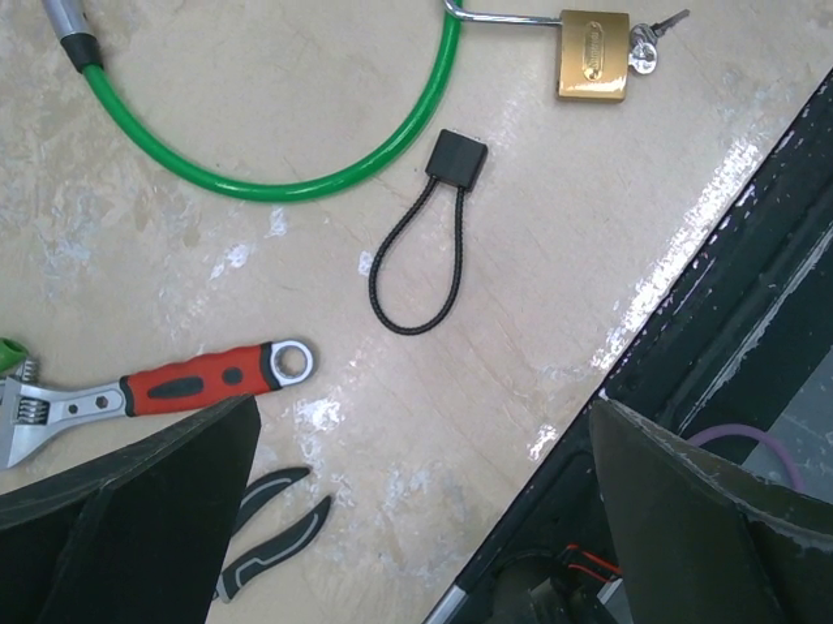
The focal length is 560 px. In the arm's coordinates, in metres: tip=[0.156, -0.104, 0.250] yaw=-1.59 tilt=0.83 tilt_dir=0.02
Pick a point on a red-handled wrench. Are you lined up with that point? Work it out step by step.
Red-handled wrench: pixel (188, 384)
Going straight down, the gripper lands at: (451, 348)
Error right in the image ≈ -0.178 m
Error up in the image ≈ -0.024 m
Image right, in the arm's axes = (cos(yaw), sin(yaw)) = (cos(-1.59), sin(-1.59)) = (-0.019, -1.000)
Image up, in the arm's axes = (-sin(yaw), cos(yaw)) = (1.000, -0.019)
Move = error right × image right + error up × image up = -0.178 × (-0.019, -1.000) + (-0.024) × (1.000, -0.019) = (-0.021, 0.178) m
Goal = tip + move = (0.156, -0.104) + (-0.021, 0.178) = (0.135, 0.074) m
Distance to move = √((-0.021)² + 0.178²) = 0.179 m
Lined up (within 0.02 m)? 0.179 ≥ 0.02, so no
